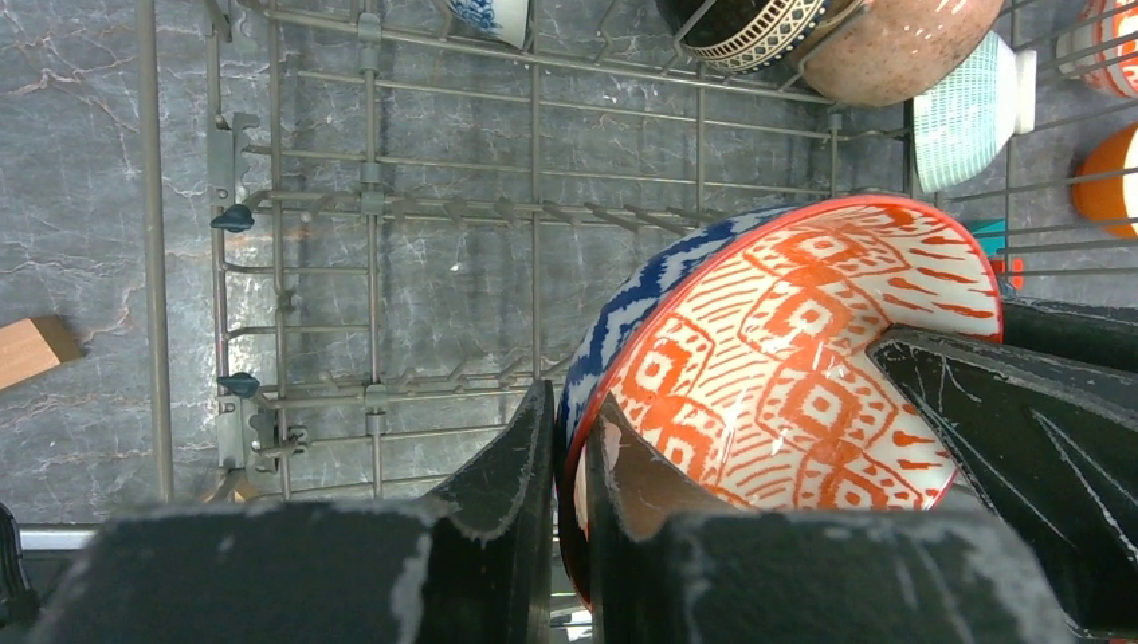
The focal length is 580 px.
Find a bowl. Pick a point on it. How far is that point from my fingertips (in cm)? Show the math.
Where the fingertips would meet: at (570, 396), depth ≈ 14.9 cm
Bowl: at (973, 110), depth ≈ 34.7 cm
Forward = object depth − fingertip depth = 34.7 − 14.9 = 19.8 cm
Right of the fingertips ≈ 24.1 cm
Down from the fingertips ≈ -14.7 cm
Straight-line distance = √(forward² + right² + down²) = √(19.8² + 24.1² + (-14.7)²) = 34.5 cm
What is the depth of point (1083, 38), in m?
0.51
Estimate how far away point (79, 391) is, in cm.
28.8
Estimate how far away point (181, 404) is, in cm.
30.4
